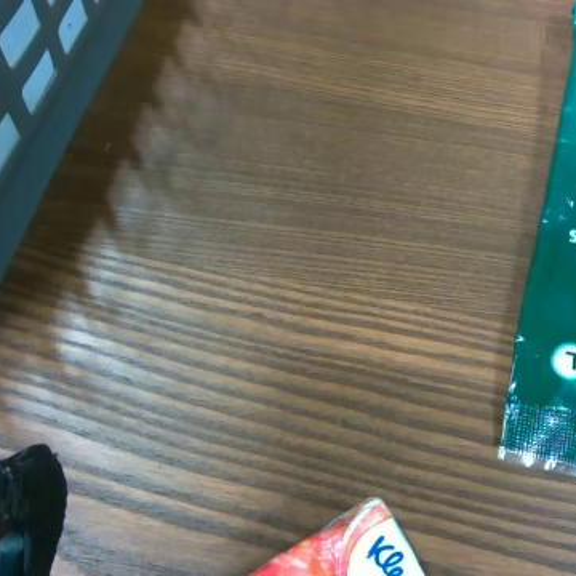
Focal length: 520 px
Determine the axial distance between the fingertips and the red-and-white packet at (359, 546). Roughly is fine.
0.05 m
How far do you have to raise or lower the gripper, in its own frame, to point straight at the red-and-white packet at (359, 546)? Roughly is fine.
0.08 m down
